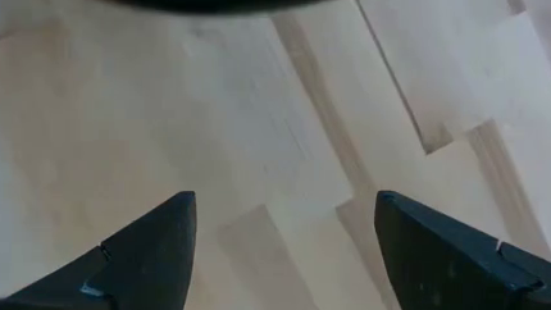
Query: Depth to pixel (256, 32), please.
Result: about 8 in
Query: Hey, which is nearer the camera, pixel (101, 68) or pixel (396, 165)?
Result: pixel (101, 68)
Query: Could you tell me how far apart pixel (5, 19) and pixel (36, 178) really are?
Result: about 3 in
Query: What is the distance between the camera and pixel (36, 178)?
Result: about 7 in
Query: the depth at pixel (5, 19)?
Result: about 7 in
Query: How far apart, point to point, are pixel (256, 32) and pixel (101, 183)?
Result: about 4 in
Query: How far is pixel (101, 68) located from pixel (396, 165)?
Result: about 6 in
